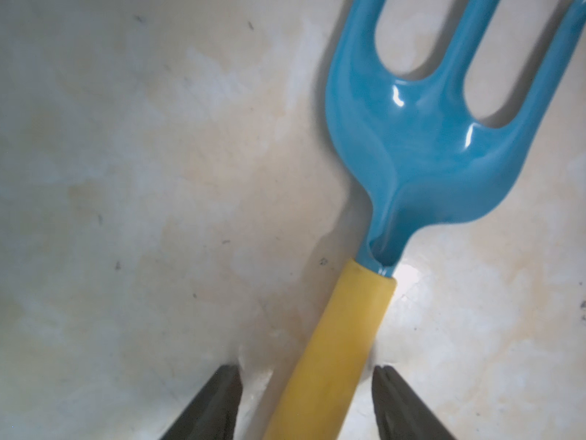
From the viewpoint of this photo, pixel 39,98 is 7 cm away.
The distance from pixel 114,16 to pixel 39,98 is 3 cm.
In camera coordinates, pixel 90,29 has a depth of 7 cm.
